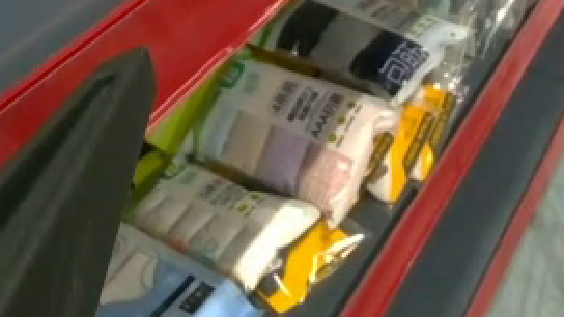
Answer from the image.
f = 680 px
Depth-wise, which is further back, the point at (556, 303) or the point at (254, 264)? point at (556, 303)
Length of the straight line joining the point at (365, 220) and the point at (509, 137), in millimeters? 602
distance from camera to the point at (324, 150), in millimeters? 643
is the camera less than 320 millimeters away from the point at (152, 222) no
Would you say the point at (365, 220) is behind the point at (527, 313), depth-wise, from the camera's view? no
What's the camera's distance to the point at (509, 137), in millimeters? 1161
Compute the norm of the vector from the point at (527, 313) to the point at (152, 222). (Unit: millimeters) 706
